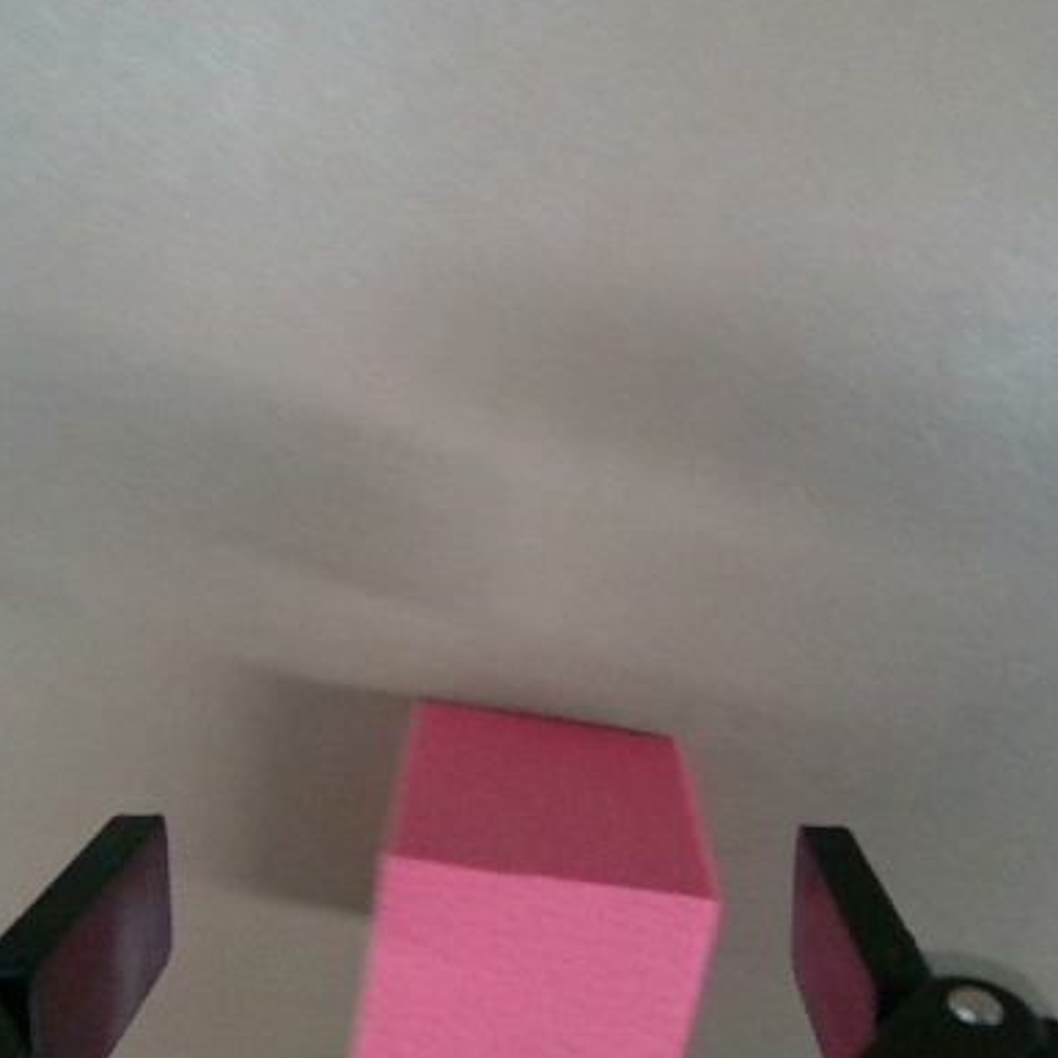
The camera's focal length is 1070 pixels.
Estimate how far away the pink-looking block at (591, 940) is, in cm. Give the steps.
Actual span ≈ 6.0 cm
Endpoints: (376, 909), (708, 958)
Span in the image = sqrt((708 - 376)^2 + (958 - 909)^2) = 336 px
Distance from the camera = focal length * actual span / span in the image = 1070 * 6.0 / 336 = 19.1 cm
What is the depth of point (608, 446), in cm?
22.7
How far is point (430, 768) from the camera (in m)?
0.213
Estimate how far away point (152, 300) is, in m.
0.218
